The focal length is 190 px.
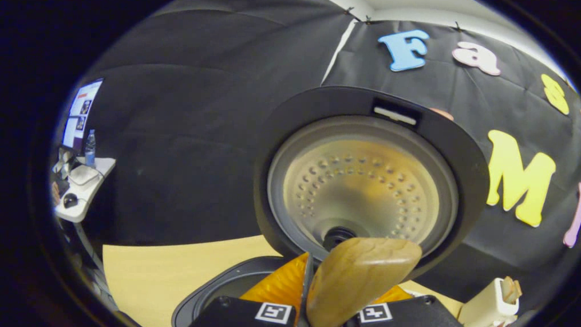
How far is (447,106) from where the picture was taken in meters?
0.470

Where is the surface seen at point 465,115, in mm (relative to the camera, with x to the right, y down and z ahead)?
(609, -232, 419)

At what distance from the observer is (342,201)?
0.518 feet

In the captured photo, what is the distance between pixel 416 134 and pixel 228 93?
97.5cm

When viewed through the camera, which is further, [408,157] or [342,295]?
[408,157]

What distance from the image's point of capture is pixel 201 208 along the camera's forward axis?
0.912m

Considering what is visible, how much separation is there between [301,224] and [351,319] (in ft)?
0.429

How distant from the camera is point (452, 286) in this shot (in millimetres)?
299

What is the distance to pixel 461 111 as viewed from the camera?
1.412ft

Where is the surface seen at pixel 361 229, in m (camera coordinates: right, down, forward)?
(0.064, 0.068, 0.151)

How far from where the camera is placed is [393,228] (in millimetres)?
134

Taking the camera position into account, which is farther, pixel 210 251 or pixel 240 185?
pixel 240 185

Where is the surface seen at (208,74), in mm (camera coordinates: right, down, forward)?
(-458, -542, 799)

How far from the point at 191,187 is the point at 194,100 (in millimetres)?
498

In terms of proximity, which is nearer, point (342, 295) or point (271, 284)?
point (342, 295)

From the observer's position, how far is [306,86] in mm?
726

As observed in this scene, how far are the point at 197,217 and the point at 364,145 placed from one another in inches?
40.16

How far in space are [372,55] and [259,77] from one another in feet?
1.800

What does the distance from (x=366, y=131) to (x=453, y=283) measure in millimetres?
708

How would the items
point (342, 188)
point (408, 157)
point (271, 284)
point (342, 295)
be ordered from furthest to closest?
point (342, 188), point (408, 157), point (271, 284), point (342, 295)

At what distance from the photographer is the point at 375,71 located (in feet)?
2.113

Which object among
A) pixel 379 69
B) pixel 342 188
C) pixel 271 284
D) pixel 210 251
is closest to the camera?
pixel 271 284

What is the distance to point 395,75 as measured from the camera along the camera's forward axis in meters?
0.604
